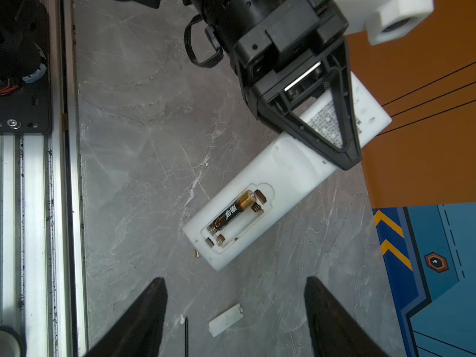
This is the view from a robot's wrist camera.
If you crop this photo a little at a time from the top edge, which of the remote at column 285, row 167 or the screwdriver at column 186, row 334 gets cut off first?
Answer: The remote
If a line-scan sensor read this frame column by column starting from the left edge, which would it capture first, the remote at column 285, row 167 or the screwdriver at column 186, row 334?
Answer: The screwdriver
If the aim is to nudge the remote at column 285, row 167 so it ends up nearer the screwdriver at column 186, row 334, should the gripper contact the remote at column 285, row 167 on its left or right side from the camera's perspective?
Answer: Right
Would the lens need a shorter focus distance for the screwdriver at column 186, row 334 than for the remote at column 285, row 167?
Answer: No
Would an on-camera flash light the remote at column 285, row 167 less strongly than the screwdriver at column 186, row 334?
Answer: No
